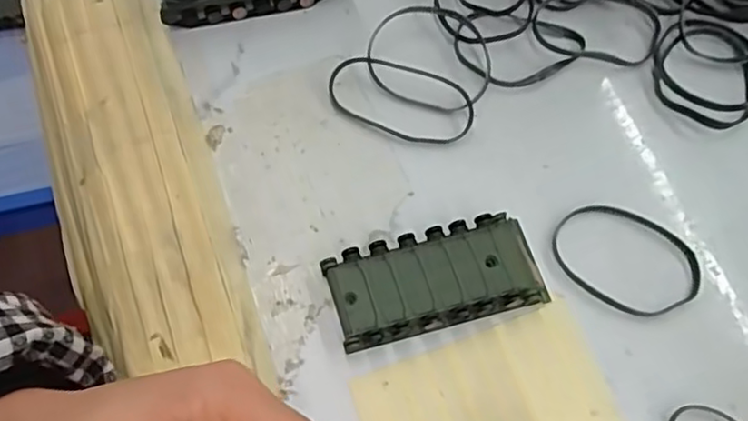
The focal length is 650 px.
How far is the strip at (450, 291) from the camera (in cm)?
29.5
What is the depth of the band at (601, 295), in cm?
30.8
